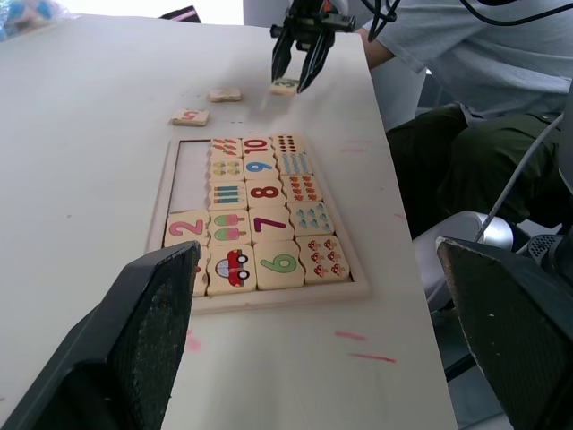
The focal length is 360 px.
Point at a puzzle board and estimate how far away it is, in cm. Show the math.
Pixel: (257, 206)
Edges: (149, 231), (337, 212)
Apparent span = √((337 − 149)² + (231 − 212)²) = 189 px
Actual span ≈ 13.2 cm
Distance from the camera = focal length × actual span ÷ apparent span = 360 × 13.2 ÷ 189 = 25.1 cm
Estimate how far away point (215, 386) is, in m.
0.163
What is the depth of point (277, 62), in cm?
41.9
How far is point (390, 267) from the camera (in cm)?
22.7
